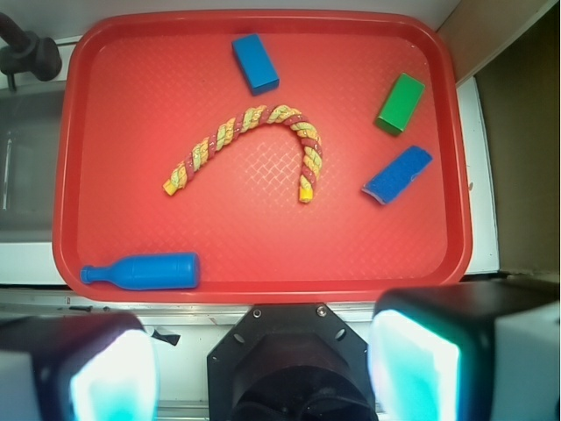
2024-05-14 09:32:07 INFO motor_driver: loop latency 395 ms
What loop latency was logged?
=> The logged loop latency was 395 ms.
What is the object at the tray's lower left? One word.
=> Bottle
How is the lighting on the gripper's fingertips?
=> Very bright, bluish-white glow
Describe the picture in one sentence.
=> A gripper hovers over a red tray holding a twisted yellow and red rope-like piece, a blue bottle, a green block and two blue block-like pieces.
For this image, determine the depth of the spot at (507,117). Measure in centimeters.
=> 27.8
Distance between the point at (397,174) and the spot at (308,73) please
Measure in centimeters.
=> 14.2
